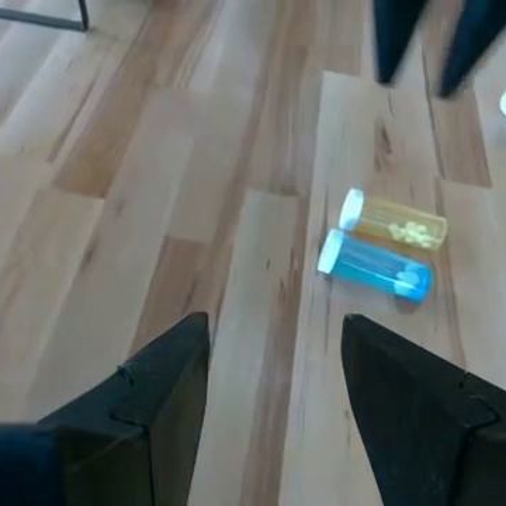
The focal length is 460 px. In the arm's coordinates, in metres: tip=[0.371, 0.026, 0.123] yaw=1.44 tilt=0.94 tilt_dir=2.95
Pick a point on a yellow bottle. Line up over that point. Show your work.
Yellow bottle: at (377, 218)
Spot straight below the gripper: (242, 450)
Offset right in the image ≈ 0.087 m
Offset up in the image ≈ 0.141 m
Image right, in the arm's axes = (cos(yaw), sin(yaw)) = (cos(1.44), sin(1.44)) = (0.130, 0.991)
Image up, in the arm's axes = (-sin(yaw), cos(yaw)) = (-0.991, 0.130)
Move = offset right · image right + offset up · image up = 0.087 · (0.130, 0.991) + 0.141 · (-0.991, 0.130) = (-0.128, 0.105) m
New position = tip + move = (0.371, 0.026) + (-0.128, 0.105) = (0.243, 0.131) m
Distance to move = √((-0.128)² + 0.105²) = 0.166 m
Lined up before the move (within 0.02 m)? 0.166 ≥ 0.02, so no
